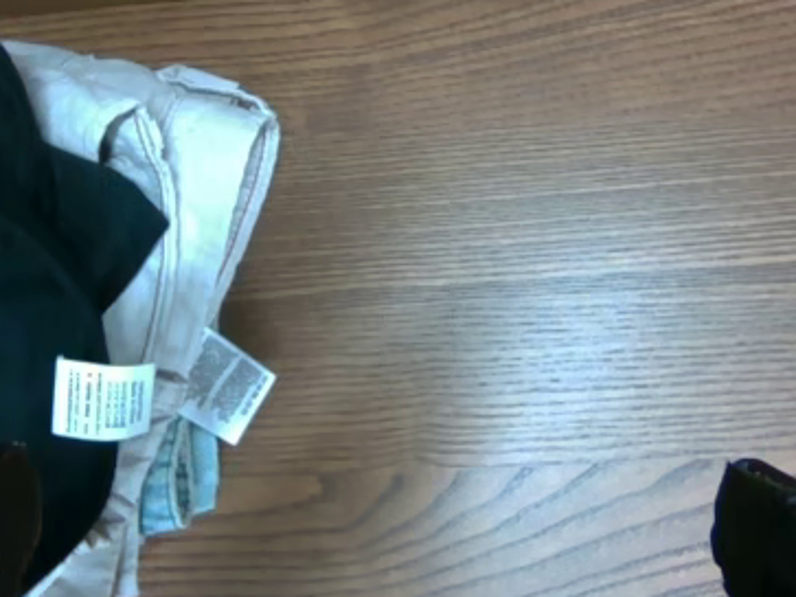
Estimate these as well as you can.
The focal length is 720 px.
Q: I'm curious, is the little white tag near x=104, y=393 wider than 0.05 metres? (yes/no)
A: no
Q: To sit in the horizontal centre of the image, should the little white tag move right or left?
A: right
